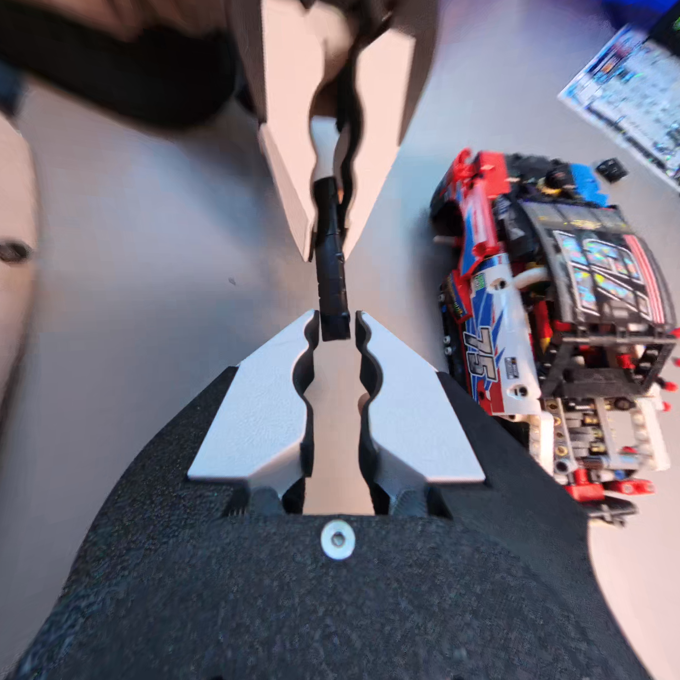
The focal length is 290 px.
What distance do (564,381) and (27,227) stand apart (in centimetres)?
32.5

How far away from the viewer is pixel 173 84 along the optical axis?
0.669 ft

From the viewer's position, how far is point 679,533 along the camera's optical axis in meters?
0.19

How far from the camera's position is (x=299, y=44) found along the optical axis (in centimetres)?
11.8

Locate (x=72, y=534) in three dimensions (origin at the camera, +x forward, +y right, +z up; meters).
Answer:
(0.145, -0.136, -0.099)

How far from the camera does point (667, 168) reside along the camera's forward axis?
29.9cm

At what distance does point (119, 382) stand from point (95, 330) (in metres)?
0.04

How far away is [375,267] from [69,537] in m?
0.23

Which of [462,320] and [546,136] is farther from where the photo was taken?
[546,136]

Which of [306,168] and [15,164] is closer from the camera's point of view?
[306,168]

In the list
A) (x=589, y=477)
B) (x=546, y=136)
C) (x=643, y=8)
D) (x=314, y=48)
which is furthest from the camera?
(x=643, y=8)

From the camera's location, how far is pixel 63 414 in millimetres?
158

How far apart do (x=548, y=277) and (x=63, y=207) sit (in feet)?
0.99

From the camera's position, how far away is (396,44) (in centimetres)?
12.8

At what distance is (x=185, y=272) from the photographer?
19.0 cm

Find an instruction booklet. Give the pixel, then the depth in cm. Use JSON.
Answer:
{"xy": [644, 92], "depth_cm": 32.5}

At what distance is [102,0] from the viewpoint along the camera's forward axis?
0.18 m

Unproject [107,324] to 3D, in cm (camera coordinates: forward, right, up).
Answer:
(17.4, -14.1, 0.9)
